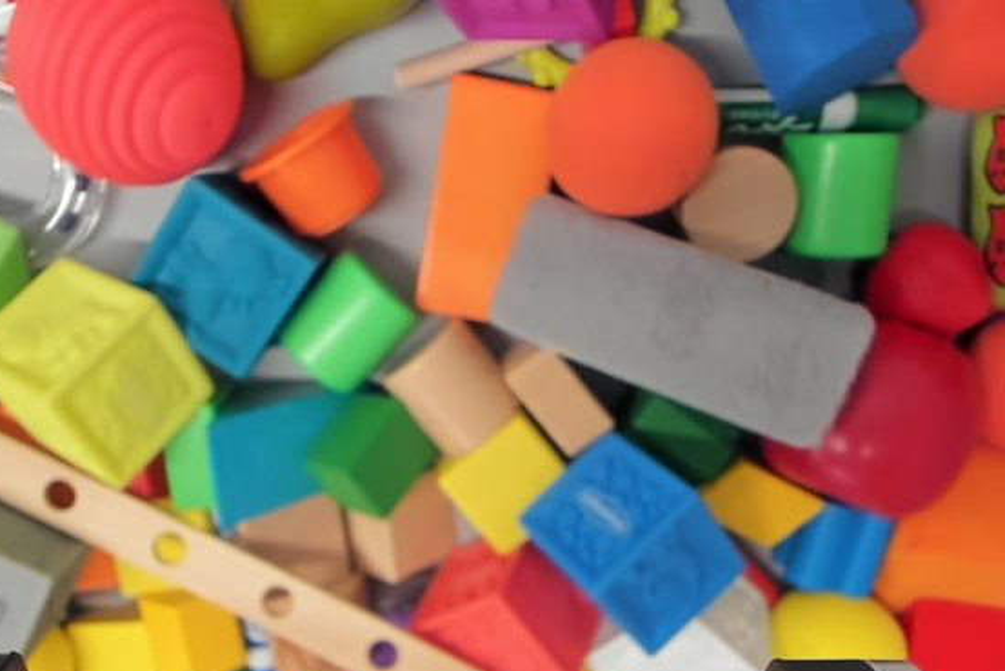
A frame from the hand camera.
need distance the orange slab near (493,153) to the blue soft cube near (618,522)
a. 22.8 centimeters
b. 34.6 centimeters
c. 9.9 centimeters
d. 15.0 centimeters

d. 15.0 centimeters

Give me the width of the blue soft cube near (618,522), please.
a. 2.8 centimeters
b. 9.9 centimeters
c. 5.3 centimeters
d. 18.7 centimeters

c. 5.3 centimeters

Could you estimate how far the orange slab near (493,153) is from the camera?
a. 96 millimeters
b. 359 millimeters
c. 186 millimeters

b. 359 millimeters

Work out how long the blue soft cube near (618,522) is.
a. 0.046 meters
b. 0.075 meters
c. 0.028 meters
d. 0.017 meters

b. 0.075 meters

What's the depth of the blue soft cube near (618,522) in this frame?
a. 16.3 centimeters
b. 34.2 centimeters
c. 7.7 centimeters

b. 34.2 centimeters

